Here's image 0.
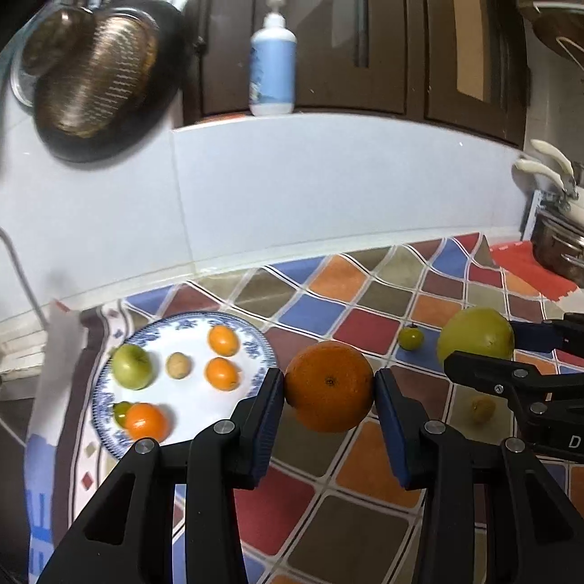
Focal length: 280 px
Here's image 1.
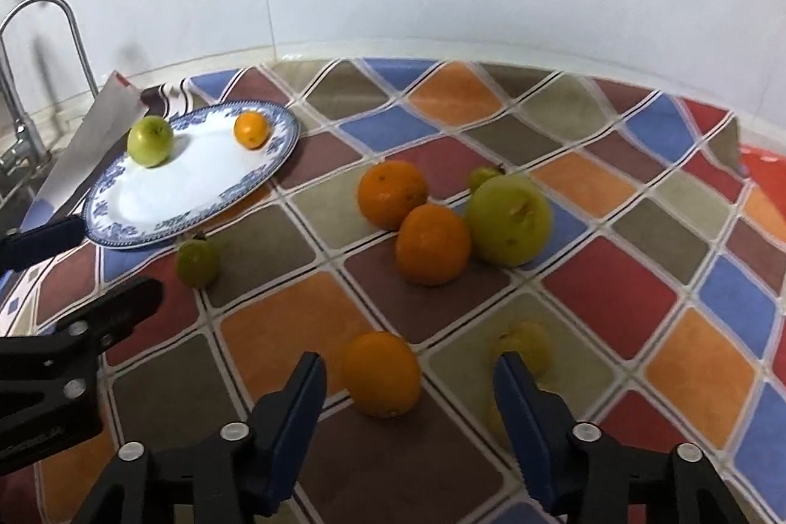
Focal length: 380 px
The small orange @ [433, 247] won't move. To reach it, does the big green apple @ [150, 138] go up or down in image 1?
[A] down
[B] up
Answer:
A
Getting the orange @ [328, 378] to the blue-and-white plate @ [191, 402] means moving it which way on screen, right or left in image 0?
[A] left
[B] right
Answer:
A
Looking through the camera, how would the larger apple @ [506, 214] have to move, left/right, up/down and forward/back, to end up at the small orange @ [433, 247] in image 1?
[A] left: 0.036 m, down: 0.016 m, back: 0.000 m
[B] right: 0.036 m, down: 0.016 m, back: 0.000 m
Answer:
A
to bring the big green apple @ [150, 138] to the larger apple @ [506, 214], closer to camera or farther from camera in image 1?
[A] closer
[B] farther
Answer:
A
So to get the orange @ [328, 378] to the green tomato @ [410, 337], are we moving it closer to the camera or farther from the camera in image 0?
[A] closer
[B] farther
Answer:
B
